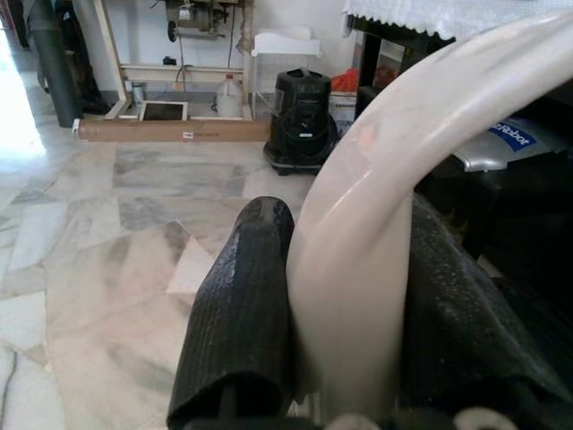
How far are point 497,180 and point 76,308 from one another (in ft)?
3.214

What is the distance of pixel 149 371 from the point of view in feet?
2.508

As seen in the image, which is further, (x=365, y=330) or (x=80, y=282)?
(x=80, y=282)

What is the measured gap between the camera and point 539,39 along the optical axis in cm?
7.1

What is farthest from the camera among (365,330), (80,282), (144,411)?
(80,282)

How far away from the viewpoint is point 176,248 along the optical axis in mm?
1086

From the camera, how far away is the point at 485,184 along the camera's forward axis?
0.692 m

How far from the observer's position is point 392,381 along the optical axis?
62 mm

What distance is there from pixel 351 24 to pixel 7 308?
1.408m

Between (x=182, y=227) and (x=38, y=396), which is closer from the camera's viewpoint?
(x=38, y=396)

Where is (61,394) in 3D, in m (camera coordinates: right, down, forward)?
(-0.450, 0.369, 0.718)

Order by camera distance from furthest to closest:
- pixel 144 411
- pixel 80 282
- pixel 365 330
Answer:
1. pixel 80 282
2. pixel 144 411
3. pixel 365 330

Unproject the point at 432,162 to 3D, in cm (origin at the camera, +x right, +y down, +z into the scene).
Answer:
(3.0, -1.0, 7.6)

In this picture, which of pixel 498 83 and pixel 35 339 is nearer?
pixel 498 83

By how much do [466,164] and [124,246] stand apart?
3.063 feet

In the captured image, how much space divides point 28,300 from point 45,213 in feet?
1.276

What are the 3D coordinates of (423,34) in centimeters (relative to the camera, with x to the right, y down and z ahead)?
(37.3, -47.7, 99.2)

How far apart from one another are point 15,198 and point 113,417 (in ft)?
3.029

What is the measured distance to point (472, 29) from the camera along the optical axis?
2.612 ft

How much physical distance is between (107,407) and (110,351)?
12.6cm

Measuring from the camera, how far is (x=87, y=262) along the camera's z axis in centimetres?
101.1

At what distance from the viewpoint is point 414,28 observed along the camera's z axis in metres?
1.017

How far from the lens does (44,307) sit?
34.62 inches
